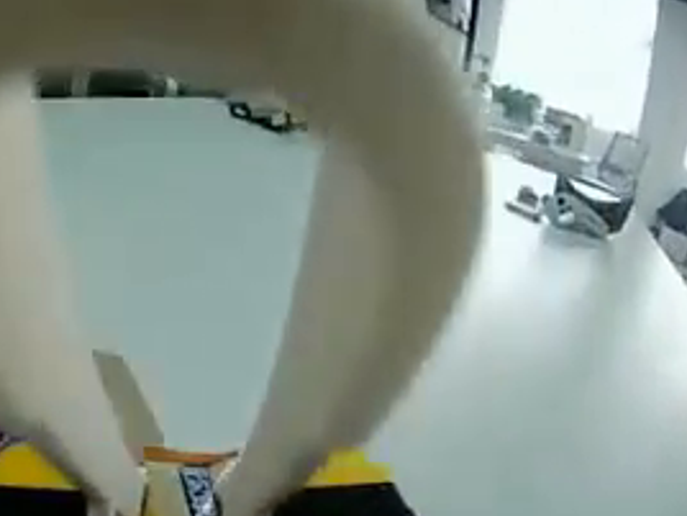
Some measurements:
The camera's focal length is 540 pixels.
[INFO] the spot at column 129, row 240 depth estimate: 414 millimeters.
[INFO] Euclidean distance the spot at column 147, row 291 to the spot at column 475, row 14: 2017 millimeters.
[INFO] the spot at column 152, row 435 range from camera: 187 millimeters.
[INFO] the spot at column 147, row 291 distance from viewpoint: 348 millimeters.
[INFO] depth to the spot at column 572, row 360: 435 millimeters.
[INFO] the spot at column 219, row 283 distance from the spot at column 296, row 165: 452 millimeters.
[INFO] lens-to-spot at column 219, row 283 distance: 390 millimeters.
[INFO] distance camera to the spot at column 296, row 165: 813 millimeters.
